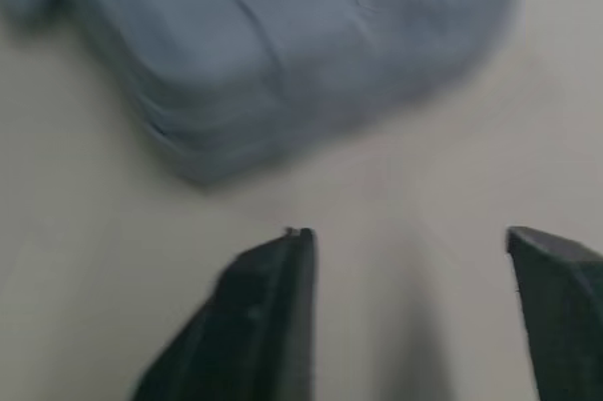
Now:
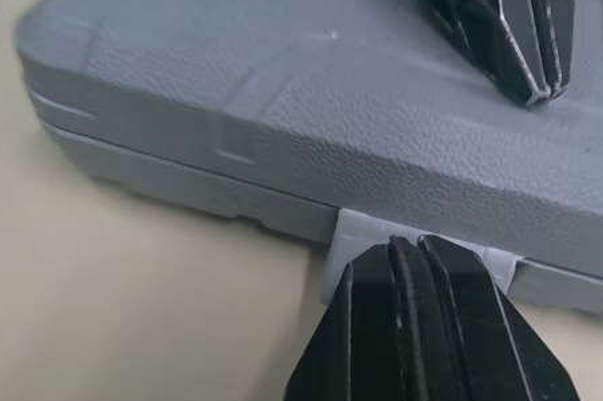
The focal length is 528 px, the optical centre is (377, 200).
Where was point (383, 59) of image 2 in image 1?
out of view
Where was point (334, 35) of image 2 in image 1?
out of view
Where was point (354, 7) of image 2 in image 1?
out of view
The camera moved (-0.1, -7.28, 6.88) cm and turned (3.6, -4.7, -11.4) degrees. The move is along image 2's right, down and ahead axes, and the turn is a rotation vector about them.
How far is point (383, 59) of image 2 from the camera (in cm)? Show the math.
In image 1: out of view, so can't triangulate
Depth by eye ≈ 10.2 cm
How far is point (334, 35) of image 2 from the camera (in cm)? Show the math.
In image 1: out of view, so can't triangulate
Depth by eye ≈ 10.5 cm
